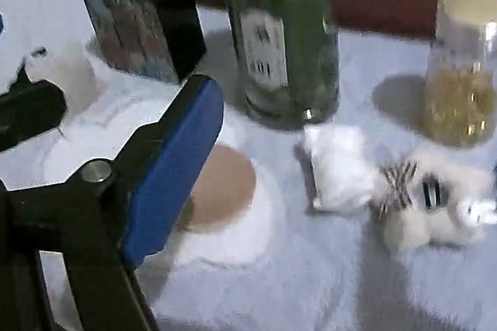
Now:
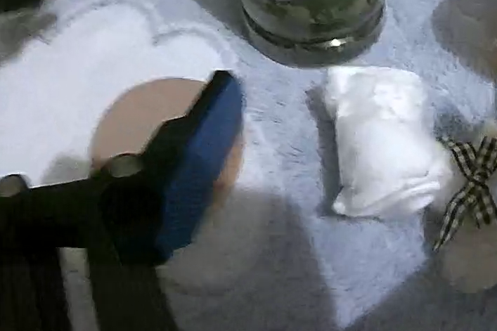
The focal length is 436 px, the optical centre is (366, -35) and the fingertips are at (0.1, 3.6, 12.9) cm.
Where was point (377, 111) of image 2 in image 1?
[334, 149]
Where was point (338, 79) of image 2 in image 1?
[311, 134]
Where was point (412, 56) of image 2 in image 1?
[358, 117]
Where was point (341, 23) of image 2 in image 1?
[310, 100]
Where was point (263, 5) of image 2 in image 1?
[260, 94]
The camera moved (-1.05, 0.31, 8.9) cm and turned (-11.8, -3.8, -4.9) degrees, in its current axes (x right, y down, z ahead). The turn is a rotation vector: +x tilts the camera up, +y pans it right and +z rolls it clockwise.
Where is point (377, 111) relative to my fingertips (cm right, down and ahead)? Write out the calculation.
Match in image 1: (334, 149)
Lens distortion: too large to triangulate
Depth ≈ 11.8 cm
Right of the camera = (x - centre x) · depth / focal length = (377 - 366) · 11.8 / 436 = 0.3 cm
Down from the camera = (y - centre y) · depth / focal length = (111 - (-35)) · 11.8 / 436 = 4.0 cm
Offset = (right, down, depth) - fingertips = (0.3, 4.0, 11.8) - (0.1, 3.6, 12.9) = (0.2, 0.4, -1.1) cm
Between the fingers? yes
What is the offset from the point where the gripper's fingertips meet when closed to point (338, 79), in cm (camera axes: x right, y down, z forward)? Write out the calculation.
Match in image 1: (311, 134)
Lens distortion: too large to triangulate
Depth ≈ 13.0 cm
Right of the camera = (x - centre x) · depth / focal length = (338 - 366) · 13.0 / 436 = -0.8 cm
Down from the camera = (y - centre y) · depth / focal length = (79 - (-35)) · 13.0 / 436 = 3.4 cm
Offset = (right, down, depth) - fingertips = (-0.8, 3.4, 13.0) - (0.1, 3.6, 12.9) = (-0.9, -0.2, 0.1) cm
Between the fingers? yes
